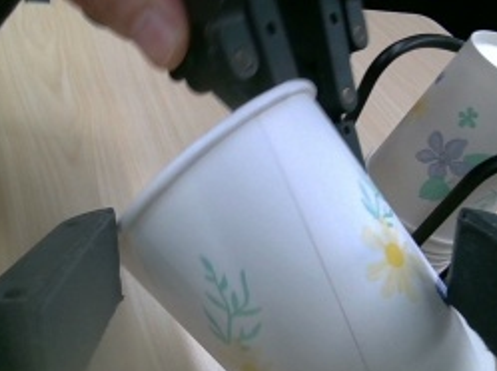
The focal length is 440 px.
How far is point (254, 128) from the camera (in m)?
0.09
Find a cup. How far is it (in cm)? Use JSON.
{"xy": [304, 294], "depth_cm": 9.4}
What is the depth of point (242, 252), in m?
0.09
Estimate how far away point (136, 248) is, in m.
0.09
